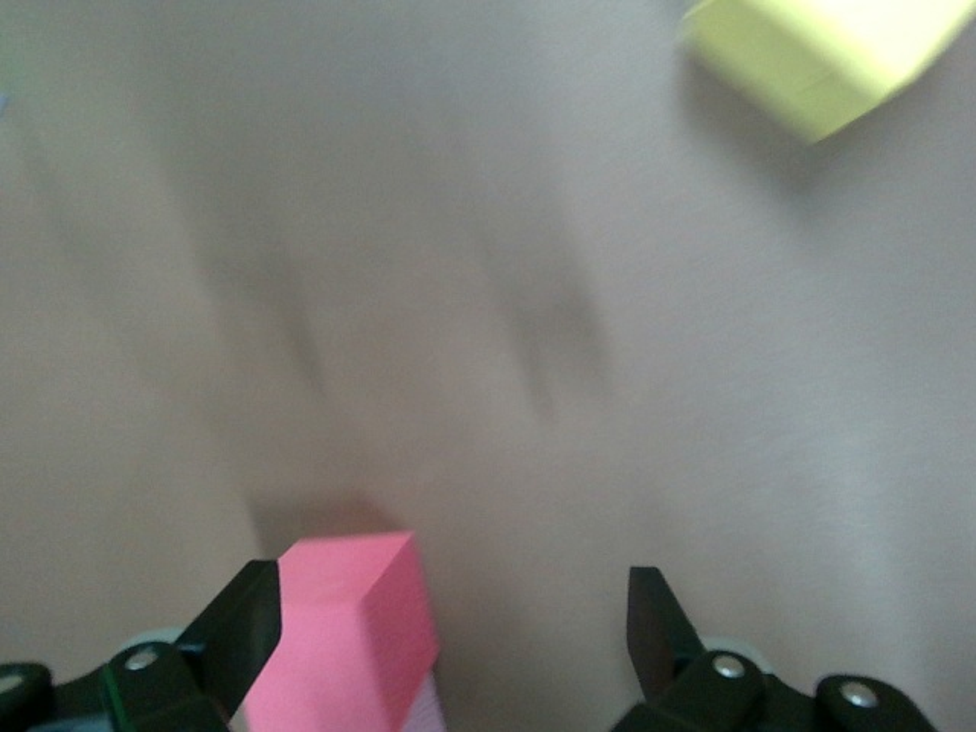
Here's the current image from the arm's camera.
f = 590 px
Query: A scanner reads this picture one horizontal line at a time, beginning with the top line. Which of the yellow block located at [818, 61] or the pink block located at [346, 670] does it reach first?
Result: The yellow block.
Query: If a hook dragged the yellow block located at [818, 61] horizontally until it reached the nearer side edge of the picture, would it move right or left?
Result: Right.
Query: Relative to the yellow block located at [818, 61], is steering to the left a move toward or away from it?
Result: Away from.
